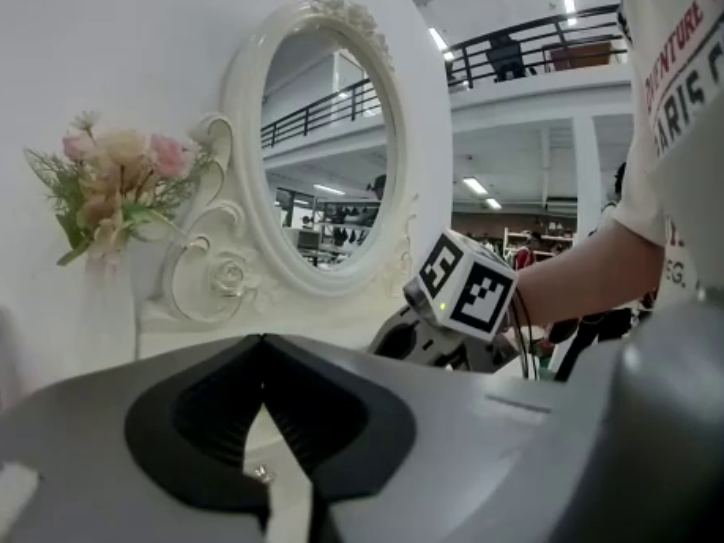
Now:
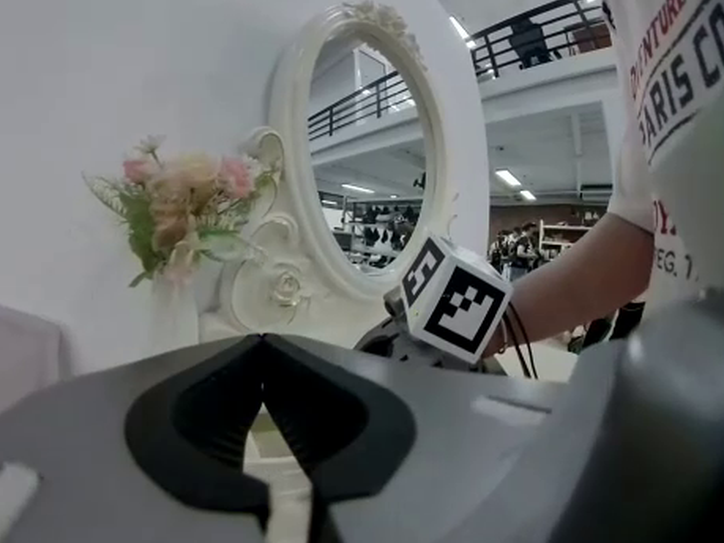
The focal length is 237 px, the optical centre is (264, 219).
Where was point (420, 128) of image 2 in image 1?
[386, 131]
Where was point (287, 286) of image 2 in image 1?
[231, 276]
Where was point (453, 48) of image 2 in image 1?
[427, 55]
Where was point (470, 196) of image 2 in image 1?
[431, 201]
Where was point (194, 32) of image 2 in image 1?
[156, 16]
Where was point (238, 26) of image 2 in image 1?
[202, 13]
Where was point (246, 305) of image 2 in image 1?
[189, 294]
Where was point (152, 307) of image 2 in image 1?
[84, 289]
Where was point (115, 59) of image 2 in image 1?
[74, 39]
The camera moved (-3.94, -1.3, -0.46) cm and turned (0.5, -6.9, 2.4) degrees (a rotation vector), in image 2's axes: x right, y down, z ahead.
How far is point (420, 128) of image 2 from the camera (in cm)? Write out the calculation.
In image 1: (386, 131)
Lens distortion: too large to triangulate
Depth by eye ≈ 59.7 cm
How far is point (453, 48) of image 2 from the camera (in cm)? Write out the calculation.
In image 1: (427, 55)
Lens distortion: too large to triangulate
Depth by eye ≈ 71.9 cm
